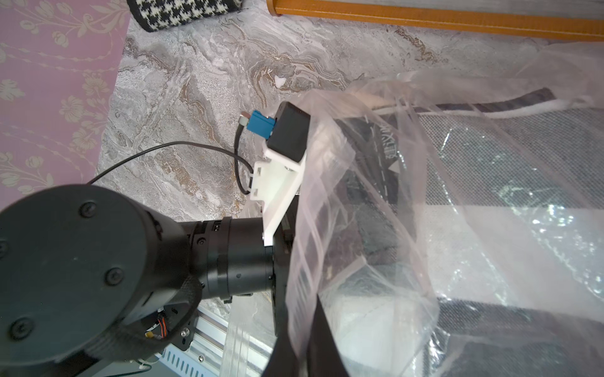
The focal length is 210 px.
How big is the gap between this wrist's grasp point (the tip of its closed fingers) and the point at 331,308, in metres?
0.11

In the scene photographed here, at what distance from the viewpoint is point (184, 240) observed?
14.8cm

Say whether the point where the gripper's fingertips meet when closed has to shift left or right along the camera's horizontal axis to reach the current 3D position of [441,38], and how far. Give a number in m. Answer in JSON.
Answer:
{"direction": "right", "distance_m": 0.190}

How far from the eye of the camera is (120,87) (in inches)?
18.03

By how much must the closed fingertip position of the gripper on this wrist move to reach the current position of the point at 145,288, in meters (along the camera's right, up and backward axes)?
(-0.071, 0.007, -0.001)

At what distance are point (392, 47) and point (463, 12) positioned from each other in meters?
0.08

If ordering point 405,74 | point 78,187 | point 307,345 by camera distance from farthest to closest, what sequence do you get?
point 405,74, point 78,187, point 307,345

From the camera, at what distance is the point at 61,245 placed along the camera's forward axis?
0.290 ft

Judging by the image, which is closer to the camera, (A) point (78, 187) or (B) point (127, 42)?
(A) point (78, 187)

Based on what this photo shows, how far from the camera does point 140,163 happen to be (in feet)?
1.42

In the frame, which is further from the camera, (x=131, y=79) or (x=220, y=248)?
(x=131, y=79)

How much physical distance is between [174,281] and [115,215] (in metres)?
0.05

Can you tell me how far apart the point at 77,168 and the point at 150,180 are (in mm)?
256

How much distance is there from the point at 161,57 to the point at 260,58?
22.4 centimetres

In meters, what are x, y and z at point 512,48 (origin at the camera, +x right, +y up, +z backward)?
(0.265, 0.161, -0.265)

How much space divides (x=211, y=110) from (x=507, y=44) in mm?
444

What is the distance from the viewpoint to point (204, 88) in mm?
395

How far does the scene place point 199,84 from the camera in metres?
0.40

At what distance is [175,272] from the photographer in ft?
0.42

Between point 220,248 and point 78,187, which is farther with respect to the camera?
point 220,248

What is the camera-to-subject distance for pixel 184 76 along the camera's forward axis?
0.41m

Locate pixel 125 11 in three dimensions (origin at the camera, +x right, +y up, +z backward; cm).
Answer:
(-42.6, 39.5, -51.2)

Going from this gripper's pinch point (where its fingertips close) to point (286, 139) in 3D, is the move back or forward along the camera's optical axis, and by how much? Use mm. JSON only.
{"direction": "forward", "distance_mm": 48}

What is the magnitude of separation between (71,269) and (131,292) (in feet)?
0.08

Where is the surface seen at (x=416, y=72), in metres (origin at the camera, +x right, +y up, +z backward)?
(0.160, 0.147, -0.293)

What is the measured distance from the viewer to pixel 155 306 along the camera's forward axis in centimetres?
11.4

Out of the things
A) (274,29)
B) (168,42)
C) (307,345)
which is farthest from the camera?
(168,42)
